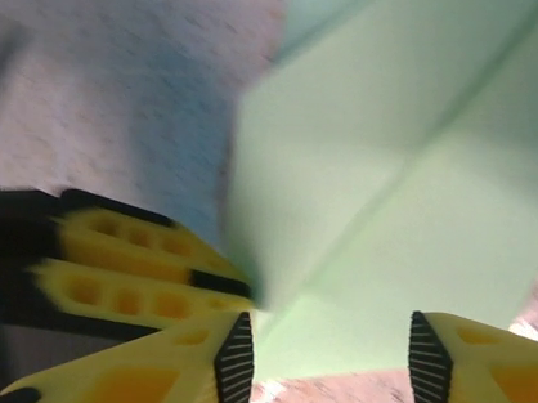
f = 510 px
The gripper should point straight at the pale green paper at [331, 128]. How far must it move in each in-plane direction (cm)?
right 0.1 centimeters; up 1.1 centimeters
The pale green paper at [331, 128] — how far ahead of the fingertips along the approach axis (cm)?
about 7.1 centimeters
